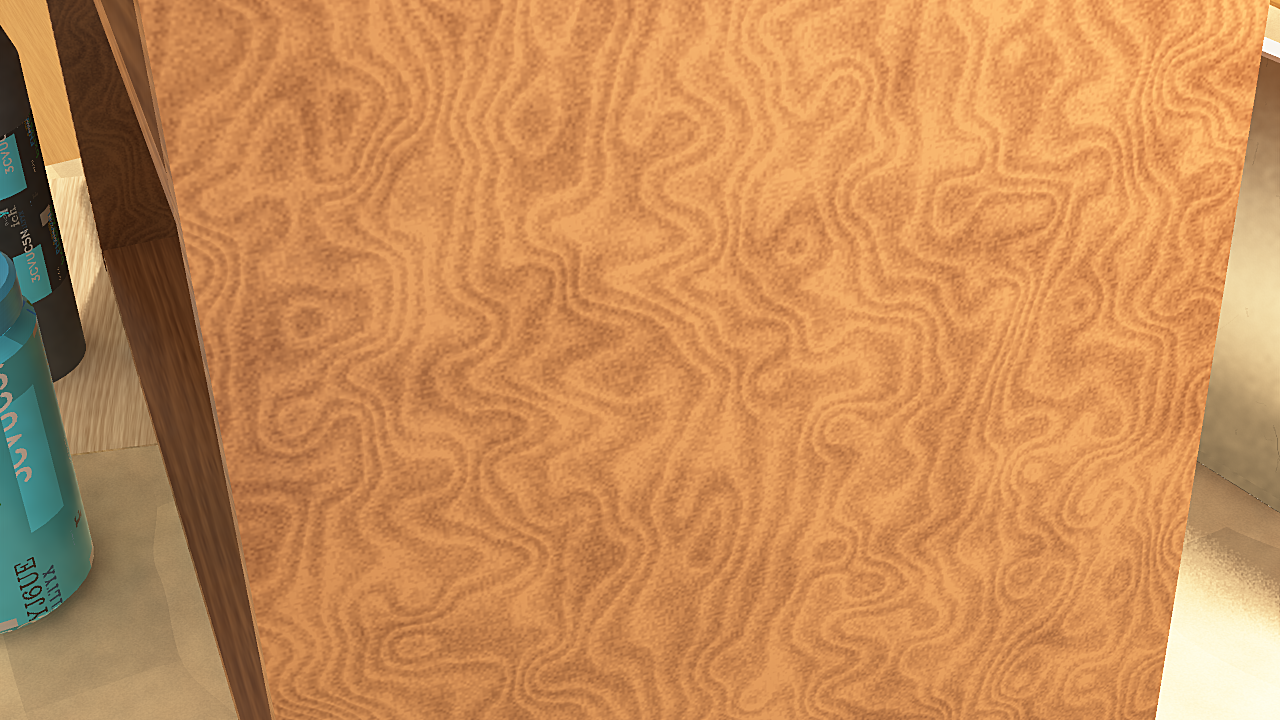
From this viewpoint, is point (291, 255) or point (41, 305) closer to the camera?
point (291, 255)

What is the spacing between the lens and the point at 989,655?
501 mm

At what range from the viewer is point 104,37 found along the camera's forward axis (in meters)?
0.82

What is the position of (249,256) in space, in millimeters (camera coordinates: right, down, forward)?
(-75, -20, 361)

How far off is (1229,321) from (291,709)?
1.253 feet

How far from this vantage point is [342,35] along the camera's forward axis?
345 millimetres

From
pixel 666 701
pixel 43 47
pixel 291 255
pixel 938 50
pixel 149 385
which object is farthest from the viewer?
pixel 43 47

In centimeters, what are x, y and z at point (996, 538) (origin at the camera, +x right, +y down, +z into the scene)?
(9.1, 4.5, 47.9)

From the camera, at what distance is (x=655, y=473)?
42.6 centimetres

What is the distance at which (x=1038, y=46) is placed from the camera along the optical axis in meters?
0.41

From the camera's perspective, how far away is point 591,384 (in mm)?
407

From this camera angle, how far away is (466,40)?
355 millimetres

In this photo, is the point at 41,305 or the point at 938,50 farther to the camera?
the point at 41,305

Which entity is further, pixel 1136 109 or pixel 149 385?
pixel 149 385

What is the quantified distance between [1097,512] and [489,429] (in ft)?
0.57

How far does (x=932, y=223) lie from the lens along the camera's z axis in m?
0.42

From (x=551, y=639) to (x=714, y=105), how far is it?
0.14 metres

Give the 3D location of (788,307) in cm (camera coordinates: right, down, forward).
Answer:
(3.3, -1.2, 41.6)

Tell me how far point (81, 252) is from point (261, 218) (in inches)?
22.46

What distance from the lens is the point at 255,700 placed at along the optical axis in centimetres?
61.7

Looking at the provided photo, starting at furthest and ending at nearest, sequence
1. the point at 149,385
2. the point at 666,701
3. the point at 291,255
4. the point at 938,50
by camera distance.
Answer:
the point at 149,385
the point at 666,701
the point at 938,50
the point at 291,255

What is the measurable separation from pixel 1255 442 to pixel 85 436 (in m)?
0.46

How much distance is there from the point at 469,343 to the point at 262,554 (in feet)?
0.21
